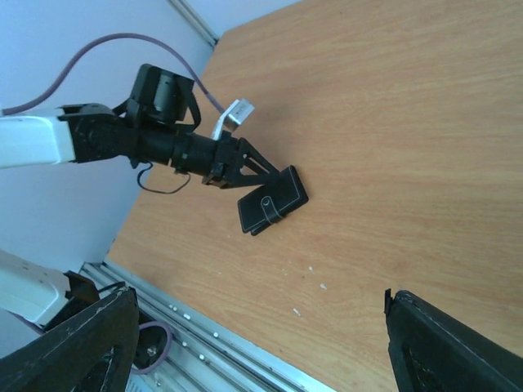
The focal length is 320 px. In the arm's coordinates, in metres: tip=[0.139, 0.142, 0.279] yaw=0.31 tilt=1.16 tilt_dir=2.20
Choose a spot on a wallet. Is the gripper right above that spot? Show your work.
Wallet: pixel (274, 200)
Going straight down, the gripper lands at: (444, 376)
Offset right in the image ~ -0.156 m
Offset up in the image ~ 0.231 m
Image right, in the arm's axes = (cos(yaw), sin(yaw)) = (cos(0.31), sin(0.31)) = (0.952, 0.305)
Image up, in the arm's axes = (-sin(yaw), cos(yaw)) = (-0.305, 0.952)
Move = offset right * image right + offset up * image up = -0.156 * (0.952, 0.305) + 0.231 * (-0.305, 0.952) = (-0.219, 0.172) m
New position = tip + move = (0.139, 0.142) + (-0.219, 0.172) = (-0.080, 0.314) m
Distance to move = sqrt((-0.219)**2 + 0.172**2) = 0.278 m
Lined up (within 0.02 m)? 0.278 >= 0.02, so no
